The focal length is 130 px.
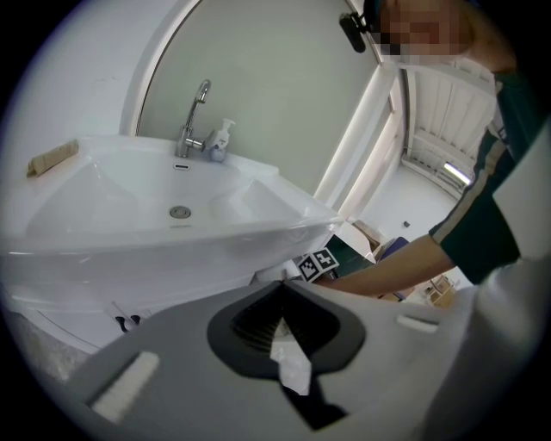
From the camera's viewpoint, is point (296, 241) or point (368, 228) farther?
point (368, 228)

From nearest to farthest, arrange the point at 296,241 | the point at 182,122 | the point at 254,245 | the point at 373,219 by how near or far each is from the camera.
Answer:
the point at 254,245 → the point at 296,241 → the point at 182,122 → the point at 373,219

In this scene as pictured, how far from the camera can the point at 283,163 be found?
936mm

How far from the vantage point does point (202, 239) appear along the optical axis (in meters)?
0.13

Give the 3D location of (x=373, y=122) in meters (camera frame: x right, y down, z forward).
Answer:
(1.045, -1.065, 1.023)

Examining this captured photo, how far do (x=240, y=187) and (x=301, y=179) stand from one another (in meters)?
0.80

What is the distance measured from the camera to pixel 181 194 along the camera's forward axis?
0.38 m

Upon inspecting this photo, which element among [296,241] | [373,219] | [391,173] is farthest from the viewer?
[373,219]

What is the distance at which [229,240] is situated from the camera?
164 mm

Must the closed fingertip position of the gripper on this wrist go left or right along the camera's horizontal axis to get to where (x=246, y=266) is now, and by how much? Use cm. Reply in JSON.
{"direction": "left", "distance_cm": 7.0}

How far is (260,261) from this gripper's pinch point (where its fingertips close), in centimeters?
17.2

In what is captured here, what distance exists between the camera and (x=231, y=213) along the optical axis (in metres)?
0.46

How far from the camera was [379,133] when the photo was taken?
1.55 m

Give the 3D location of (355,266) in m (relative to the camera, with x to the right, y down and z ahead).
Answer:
(0.460, 0.277, 0.679)

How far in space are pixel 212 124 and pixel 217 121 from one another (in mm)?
31

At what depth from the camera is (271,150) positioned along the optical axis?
2.640 feet

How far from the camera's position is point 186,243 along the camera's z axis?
4.78 inches

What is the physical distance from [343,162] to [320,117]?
56.9cm

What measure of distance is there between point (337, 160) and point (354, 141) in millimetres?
278

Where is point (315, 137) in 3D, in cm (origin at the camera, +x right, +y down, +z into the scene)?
(31.9, -69.5, 95.9)

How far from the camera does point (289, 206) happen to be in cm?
43.4

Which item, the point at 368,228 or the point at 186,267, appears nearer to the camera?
the point at 186,267

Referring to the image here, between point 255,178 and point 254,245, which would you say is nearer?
point 254,245

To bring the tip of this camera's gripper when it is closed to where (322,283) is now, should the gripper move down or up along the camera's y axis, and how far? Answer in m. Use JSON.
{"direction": "down", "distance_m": 0.111}

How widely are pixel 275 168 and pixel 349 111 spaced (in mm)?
1093

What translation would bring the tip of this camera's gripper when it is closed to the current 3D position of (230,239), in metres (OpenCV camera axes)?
(-0.070, -0.027, 0.053)

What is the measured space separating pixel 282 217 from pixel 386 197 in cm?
411.0
